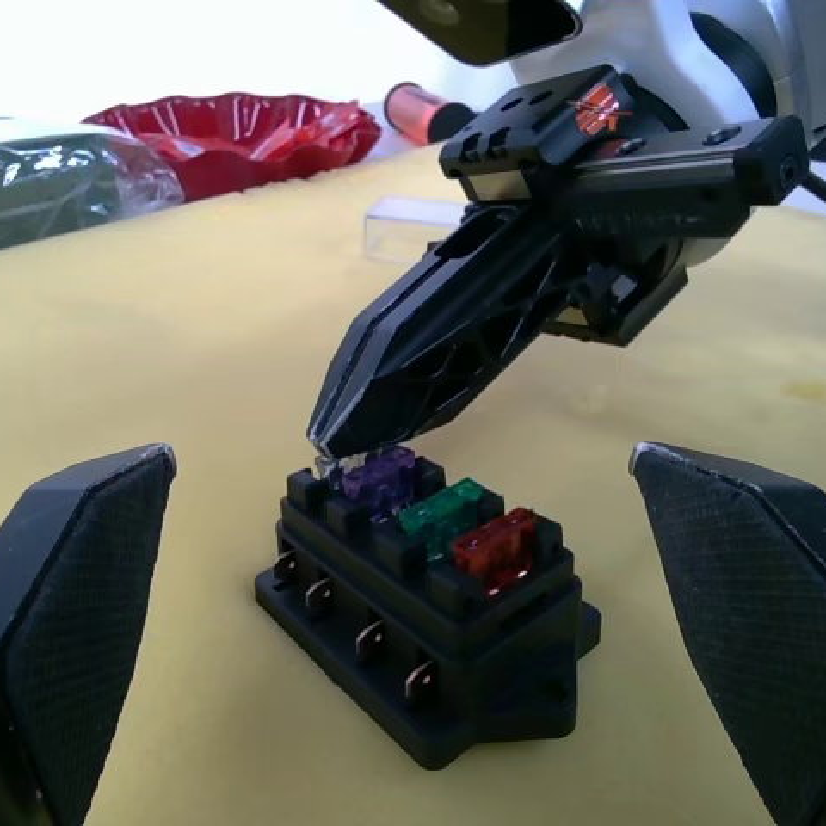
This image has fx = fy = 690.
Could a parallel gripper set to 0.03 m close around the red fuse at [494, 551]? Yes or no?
Yes.
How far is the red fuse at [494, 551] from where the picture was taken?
~0.127 m.
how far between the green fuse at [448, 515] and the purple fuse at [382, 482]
~0.018 m.
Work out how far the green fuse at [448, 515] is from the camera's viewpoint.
~0.135 m.
